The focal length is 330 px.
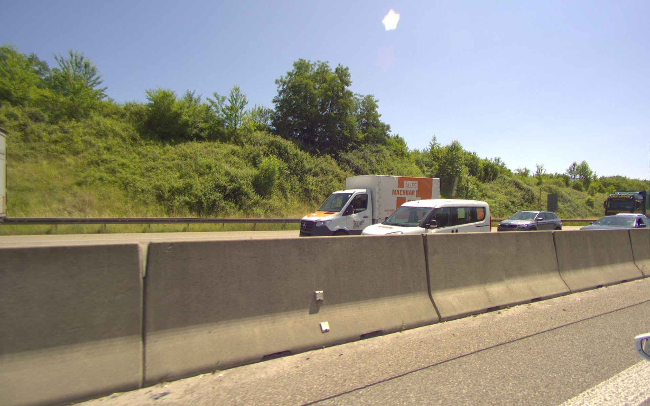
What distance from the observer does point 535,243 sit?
621 cm

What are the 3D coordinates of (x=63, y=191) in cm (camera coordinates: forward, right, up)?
(2008, -1591, 82)

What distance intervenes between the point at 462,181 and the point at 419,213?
31.5 metres

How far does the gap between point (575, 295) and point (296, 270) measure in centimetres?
528

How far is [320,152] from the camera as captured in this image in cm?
3549

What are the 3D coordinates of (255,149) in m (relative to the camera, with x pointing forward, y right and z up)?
(30.58, -6.61, 4.94)

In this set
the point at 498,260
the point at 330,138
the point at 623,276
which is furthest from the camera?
the point at 330,138

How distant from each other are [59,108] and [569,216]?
6032cm

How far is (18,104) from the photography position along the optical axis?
84.5 feet

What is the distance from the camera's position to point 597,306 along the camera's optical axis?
5252 mm

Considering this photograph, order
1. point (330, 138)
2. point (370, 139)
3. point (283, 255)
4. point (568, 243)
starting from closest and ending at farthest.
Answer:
point (283, 255), point (568, 243), point (330, 138), point (370, 139)

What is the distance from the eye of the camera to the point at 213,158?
88.6 feet

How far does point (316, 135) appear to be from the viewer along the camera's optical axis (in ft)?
136

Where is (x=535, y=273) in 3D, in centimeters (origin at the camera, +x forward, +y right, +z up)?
(607, 378, -119)

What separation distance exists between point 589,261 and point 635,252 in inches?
99.2

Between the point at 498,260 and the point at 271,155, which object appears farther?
the point at 271,155

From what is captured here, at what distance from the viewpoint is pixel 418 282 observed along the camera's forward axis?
4614 mm

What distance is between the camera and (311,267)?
380 centimetres

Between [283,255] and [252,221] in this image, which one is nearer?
[283,255]

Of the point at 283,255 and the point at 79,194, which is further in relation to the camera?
the point at 79,194

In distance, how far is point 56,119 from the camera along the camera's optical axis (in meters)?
26.1

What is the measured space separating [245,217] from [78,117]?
1965 centimetres

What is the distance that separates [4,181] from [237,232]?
8954 mm
